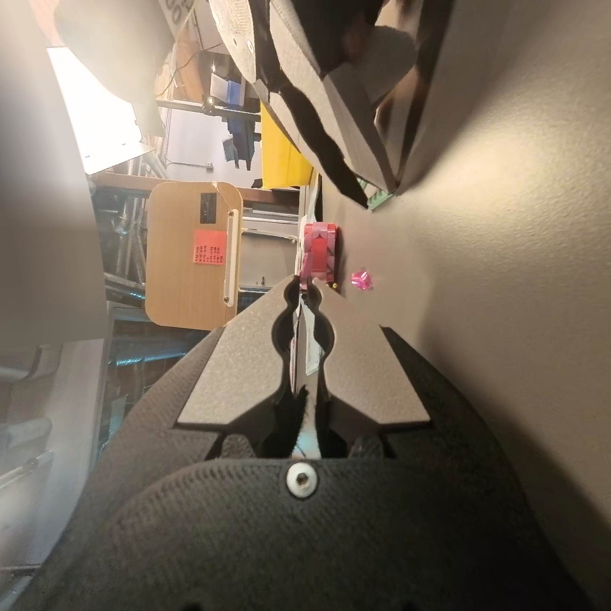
> Say the depth of the spot at [562, 579]. [cm] Return JSON.
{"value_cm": 4.2}
> Quick check: how far is the spot at [487, 64] from the spot at [519, 383] in cm? Return JSON.
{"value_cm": 10.6}
> Estimate the camera's range to the spot at [487, 64]. [cm] Return JSON.
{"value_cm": 8.8}
> Checking: how far is the spot at [8, 395] from my camera right now in cm? Return JSON.
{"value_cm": 244.2}
